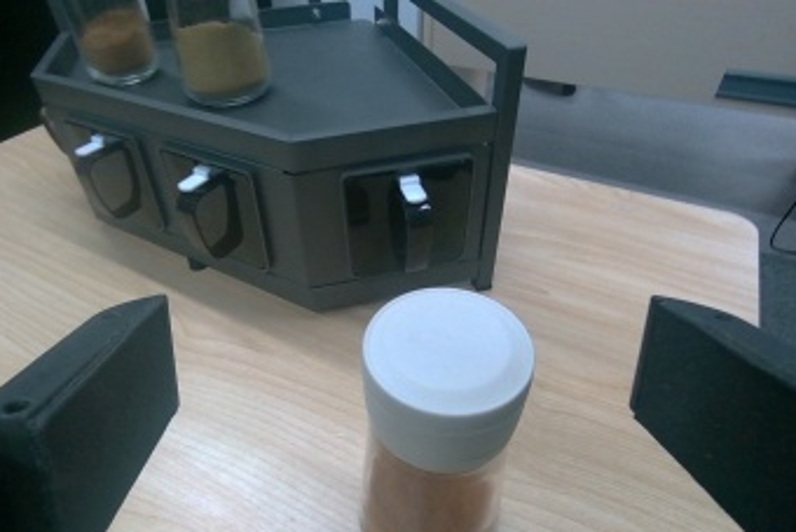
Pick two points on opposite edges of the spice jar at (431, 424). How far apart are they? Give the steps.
Physical size ≈ 4.7 cm
Edges: (369, 424), (515, 426)
Size in the image = √((515 - 369)² + (426 - 424)²) = 146 px
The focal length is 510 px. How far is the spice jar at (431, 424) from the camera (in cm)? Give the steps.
Depth = focal length × physical size / size in the image = 510 × 4.7 / 146 = 16.4 cm
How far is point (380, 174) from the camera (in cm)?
29.0
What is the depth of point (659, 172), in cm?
174.3
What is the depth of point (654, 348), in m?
0.091
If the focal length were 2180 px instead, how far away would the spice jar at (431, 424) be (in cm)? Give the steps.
Depth = focal length × physical size / size in the image = 2180 × 4.7 / 146 = 70.2 cm
